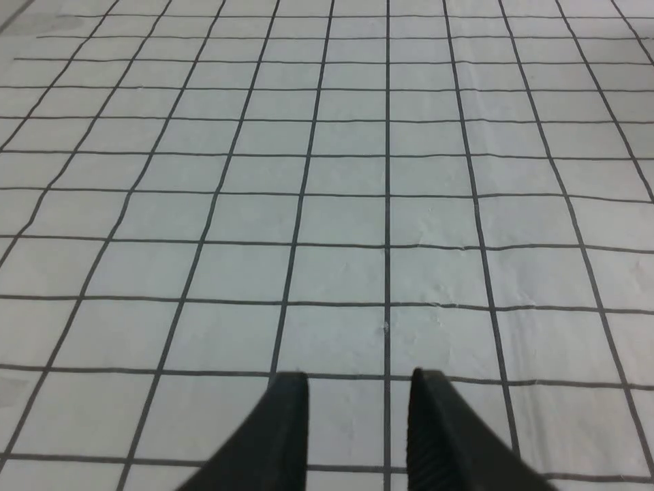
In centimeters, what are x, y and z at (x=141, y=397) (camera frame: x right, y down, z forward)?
(-7.6, 6.3, 25.4)

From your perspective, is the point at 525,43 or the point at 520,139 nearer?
the point at 520,139

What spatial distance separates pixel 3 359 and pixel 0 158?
0.166 metres

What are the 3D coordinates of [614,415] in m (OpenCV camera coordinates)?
(0.112, 0.067, 0.240)

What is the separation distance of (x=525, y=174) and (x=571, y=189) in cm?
2.6

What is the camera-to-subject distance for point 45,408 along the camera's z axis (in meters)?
0.252

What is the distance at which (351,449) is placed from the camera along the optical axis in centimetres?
23.4

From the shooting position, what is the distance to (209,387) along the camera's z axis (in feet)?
0.844

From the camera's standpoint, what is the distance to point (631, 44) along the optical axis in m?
0.470

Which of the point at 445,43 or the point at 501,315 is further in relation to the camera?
the point at 445,43

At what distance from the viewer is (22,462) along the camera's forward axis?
235 millimetres

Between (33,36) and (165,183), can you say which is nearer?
(165,183)

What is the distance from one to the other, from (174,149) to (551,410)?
0.265 m

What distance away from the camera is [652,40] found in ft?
1.557

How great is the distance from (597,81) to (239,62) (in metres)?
0.259

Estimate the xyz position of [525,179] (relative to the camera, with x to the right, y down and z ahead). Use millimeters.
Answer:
(114, -38, 353)

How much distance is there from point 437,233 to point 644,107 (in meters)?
0.191

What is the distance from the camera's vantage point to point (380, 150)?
0.379m

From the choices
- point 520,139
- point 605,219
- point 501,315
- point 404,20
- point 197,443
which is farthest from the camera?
point 404,20

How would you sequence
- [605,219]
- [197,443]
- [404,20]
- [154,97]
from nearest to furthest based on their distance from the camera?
[197,443]
[605,219]
[154,97]
[404,20]

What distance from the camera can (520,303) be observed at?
0.284 metres

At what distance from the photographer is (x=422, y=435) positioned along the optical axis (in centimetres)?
9.8

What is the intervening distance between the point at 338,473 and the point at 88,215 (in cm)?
20.5
